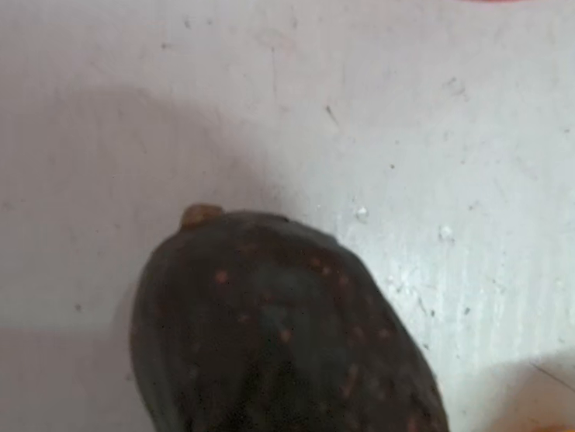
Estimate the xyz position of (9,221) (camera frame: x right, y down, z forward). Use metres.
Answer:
(-0.047, 0.001, 0.089)

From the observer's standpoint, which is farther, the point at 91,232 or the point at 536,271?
the point at 536,271

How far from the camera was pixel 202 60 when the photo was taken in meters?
0.091

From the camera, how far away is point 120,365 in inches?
4.01

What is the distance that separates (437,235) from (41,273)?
0.259ft

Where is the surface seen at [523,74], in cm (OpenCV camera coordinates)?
(5.1, -2.9, 11.0)

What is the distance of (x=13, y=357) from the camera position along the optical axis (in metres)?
0.095

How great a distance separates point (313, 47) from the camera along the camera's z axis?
9.6 cm

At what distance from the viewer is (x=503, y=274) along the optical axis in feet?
0.401

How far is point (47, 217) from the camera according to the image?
0.091 metres

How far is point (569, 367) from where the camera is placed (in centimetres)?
13.7

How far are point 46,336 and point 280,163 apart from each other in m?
0.052

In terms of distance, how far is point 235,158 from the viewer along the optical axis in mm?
97

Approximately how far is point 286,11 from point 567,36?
0.064m

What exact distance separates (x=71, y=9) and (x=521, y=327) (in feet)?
0.385

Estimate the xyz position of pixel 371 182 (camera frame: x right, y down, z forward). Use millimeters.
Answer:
(17, -7, 106)

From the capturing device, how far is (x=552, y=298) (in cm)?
12.9

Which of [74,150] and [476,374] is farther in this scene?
[476,374]

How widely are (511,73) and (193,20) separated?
6.8 cm

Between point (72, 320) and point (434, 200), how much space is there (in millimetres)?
75
